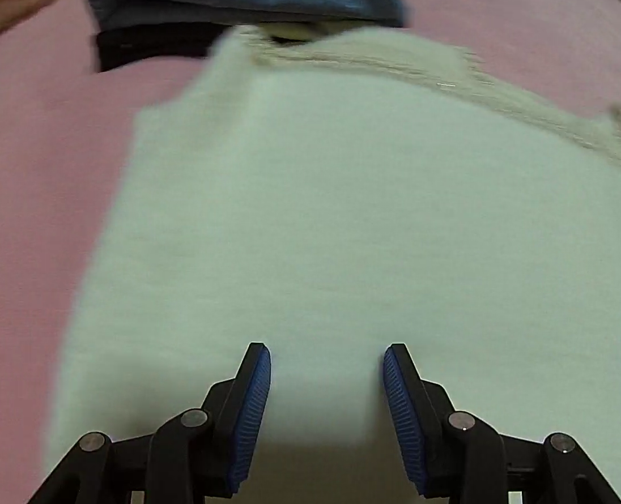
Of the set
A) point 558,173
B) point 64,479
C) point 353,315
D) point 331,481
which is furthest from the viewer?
point 558,173

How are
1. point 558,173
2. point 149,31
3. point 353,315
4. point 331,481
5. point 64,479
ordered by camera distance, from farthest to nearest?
point 149,31 → point 558,173 → point 353,315 → point 331,481 → point 64,479

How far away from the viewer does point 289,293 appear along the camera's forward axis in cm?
13.3

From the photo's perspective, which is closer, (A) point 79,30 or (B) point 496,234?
(B) point 496,234

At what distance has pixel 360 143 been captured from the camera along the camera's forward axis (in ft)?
0.54

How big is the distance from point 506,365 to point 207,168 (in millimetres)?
156

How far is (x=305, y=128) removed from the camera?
16.7cm

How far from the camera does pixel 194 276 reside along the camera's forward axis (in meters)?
0.13

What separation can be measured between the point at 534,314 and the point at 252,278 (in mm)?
122

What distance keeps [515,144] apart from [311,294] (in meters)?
0.15

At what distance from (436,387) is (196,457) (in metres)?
0.07

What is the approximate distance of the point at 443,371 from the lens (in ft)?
0.40

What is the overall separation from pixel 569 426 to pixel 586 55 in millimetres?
373

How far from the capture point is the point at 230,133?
0.16 meters

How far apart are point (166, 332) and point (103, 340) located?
28 millimetres

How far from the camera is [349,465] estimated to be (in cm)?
10.6

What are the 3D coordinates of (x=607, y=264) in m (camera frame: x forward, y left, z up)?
(0.140, -0.161, -0.005)

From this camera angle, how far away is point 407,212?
0.490ft

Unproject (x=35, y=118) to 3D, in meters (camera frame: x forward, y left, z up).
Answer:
(0.186, 0.204, 0.101)

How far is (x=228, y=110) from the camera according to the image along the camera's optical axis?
16.8cm

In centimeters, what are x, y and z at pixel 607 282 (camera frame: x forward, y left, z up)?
(13.6, -15.7, -1.4)

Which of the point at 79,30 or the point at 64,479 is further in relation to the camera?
the point at 79,30

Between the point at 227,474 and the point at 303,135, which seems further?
the point at 303,135
